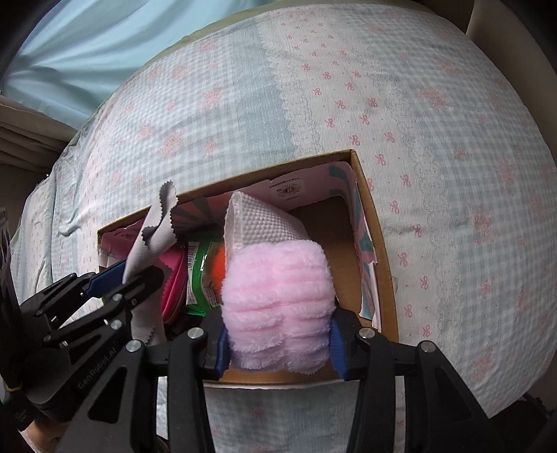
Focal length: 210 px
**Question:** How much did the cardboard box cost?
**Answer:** The photo can't tell me the box's price.

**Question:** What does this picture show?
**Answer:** A black gripper is over an open cardboard box of colourful items, with a fluffy pink item in front of it, on a pale patterned fabric surface.

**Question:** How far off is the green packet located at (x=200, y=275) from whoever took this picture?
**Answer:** About 8.6 inches.

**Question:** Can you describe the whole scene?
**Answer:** An open cardboard box sits on a surface covered with pale grey fabric that has small reddish markings. Inside it are colourful items, including green and dark pink ones, along with some whitish material. A black gripper reaches in from the bottom of the view, with a fluffy pale pink item in front of it.

